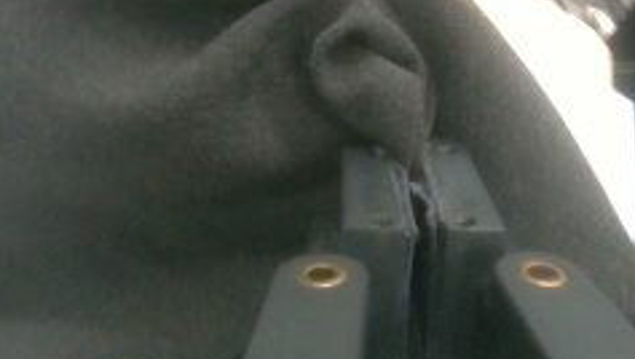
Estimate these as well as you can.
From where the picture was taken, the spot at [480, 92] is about 5.2 inches away.
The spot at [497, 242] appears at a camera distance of 3.3 inches.
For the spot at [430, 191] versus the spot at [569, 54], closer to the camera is the spot at [430, 191].
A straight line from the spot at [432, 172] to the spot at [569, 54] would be 14.7 inches long.
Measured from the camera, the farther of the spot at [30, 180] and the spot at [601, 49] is the spot at [601, 49].
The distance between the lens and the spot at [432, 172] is 4.2 inches.
